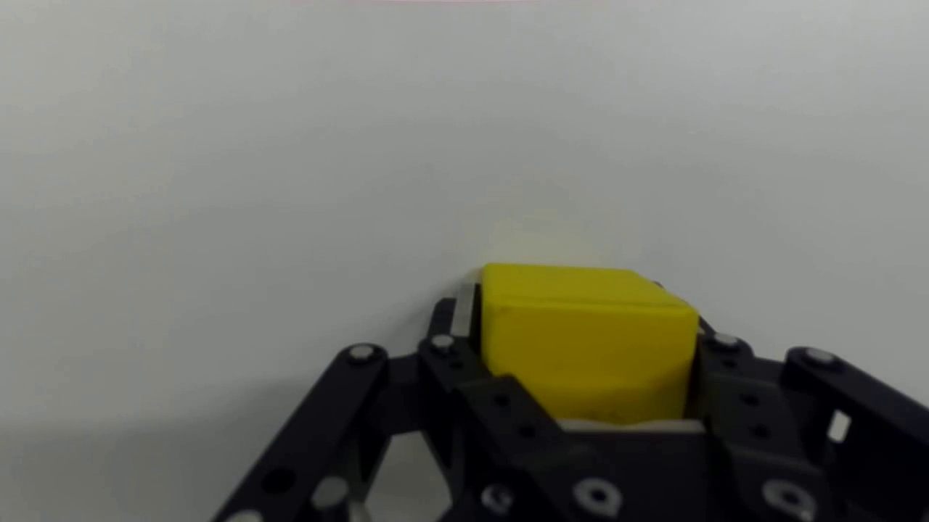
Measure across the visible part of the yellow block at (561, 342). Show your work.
Actual span ≈ 5.3 cm
Opposite edges: (481, 337), (695, 352)
Apparent span = sqrt((695 - 481)^2 + (352 - 337)^2) = 215 px
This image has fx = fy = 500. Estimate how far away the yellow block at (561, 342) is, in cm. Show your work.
Distance from the camera = focal length * actual span / apparent span = 500 * 5.3 / 215 = 12.3 cm
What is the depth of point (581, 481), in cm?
7.2
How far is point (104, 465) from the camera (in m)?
0.164
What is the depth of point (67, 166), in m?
0.153
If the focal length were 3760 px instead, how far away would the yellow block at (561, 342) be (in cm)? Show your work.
Distance from the camera = focal length * actual span / apparent span = 3760 * 5.3 / 215 = 92.7 cm
